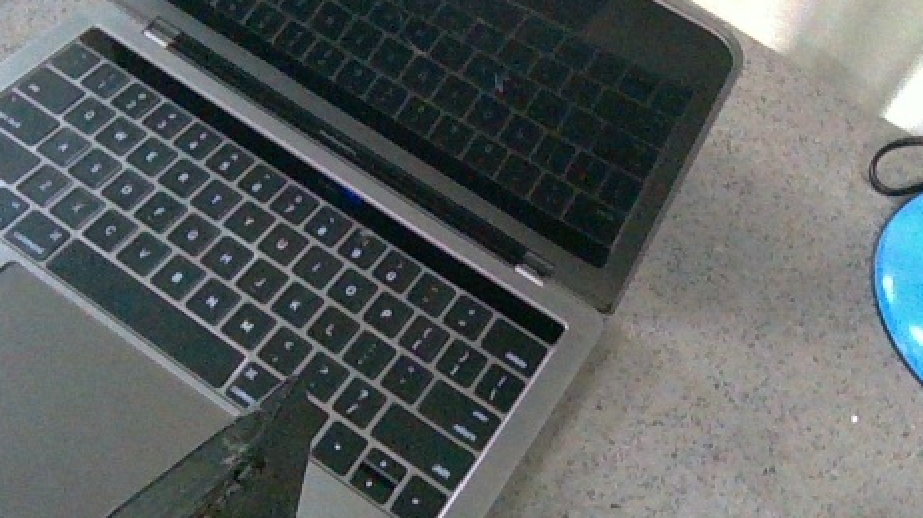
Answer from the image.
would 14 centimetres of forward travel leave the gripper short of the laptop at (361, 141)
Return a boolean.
True

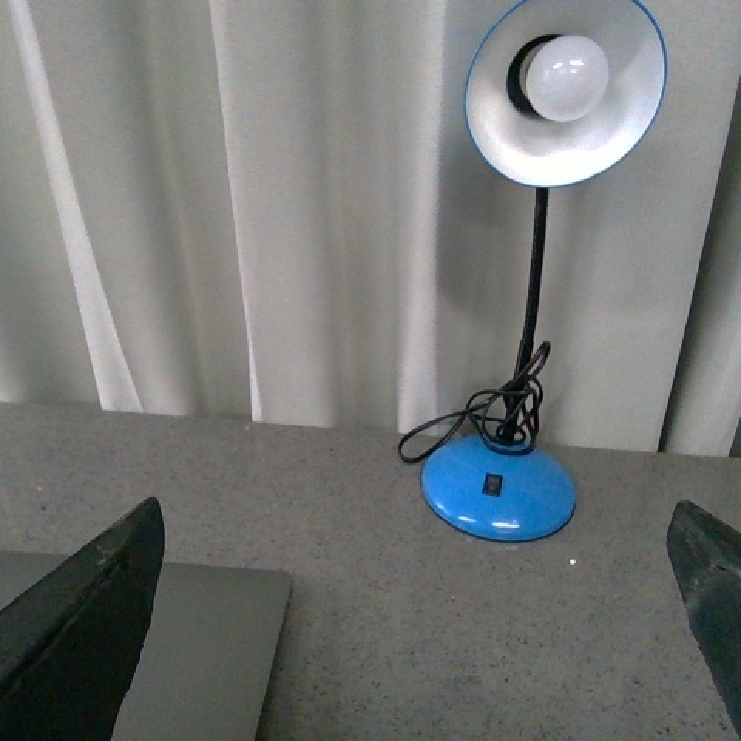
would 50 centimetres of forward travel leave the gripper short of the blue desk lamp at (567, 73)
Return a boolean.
False

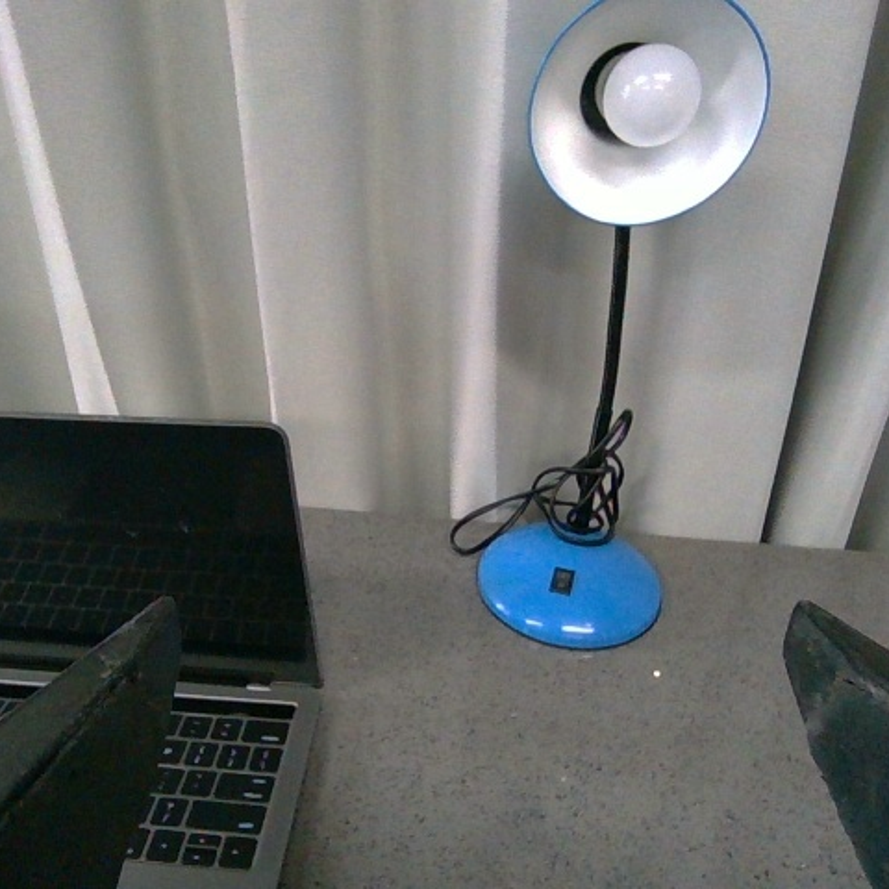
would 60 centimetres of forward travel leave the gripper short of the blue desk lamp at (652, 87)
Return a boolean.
False

